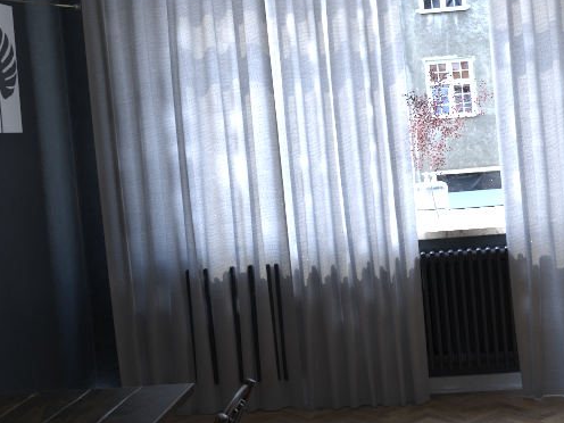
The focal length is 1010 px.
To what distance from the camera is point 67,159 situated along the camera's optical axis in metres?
5.37

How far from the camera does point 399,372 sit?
5002 mm

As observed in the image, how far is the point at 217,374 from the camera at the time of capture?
526cm

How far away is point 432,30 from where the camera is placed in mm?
5214

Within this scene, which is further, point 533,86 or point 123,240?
point 123,240

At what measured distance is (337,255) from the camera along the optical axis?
501cm

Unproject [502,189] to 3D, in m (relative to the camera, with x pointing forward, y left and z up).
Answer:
(5.24, -1.16, 0.12)

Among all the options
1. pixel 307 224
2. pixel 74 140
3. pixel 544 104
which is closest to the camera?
pixel 544 104

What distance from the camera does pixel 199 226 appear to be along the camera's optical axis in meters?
5.21

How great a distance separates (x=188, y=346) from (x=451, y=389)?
1.37 meters

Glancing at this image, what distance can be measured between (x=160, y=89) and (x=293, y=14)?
0.78 metres

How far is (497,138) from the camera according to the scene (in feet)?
17.1

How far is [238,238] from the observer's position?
5135 mm

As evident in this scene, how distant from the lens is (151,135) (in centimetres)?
519

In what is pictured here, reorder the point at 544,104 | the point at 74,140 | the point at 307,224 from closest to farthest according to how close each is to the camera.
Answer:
the point at 544,104 < the point at 307,224 < the point at 74,140

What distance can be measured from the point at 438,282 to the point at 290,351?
0.82 m

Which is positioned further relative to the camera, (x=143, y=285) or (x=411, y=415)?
(x=143, y=285)

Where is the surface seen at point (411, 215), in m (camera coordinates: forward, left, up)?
(4.96, -0.64, -0.02)

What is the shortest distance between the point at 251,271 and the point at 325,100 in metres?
0.95

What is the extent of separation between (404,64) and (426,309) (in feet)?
4.24

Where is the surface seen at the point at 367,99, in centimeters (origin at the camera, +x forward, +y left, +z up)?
(493, -42, 55)

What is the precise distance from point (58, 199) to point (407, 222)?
5.82 feet
